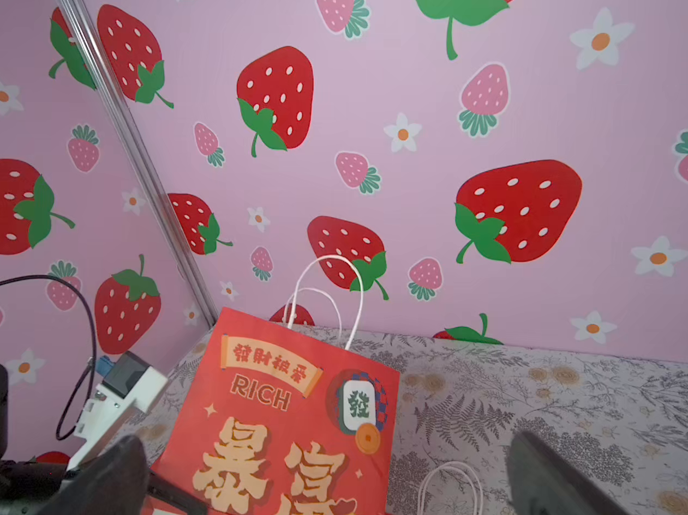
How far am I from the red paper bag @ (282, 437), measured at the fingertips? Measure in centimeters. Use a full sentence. Measured at the fingertips, my distance to the red paper bag @ (282, 437) is 26.9 cm.
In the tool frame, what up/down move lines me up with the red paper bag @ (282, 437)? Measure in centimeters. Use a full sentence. The TCP, moving up or down in the gripper's own frame to center on the red paper bag @ (282, 437), needs to go 20.7 cm down.
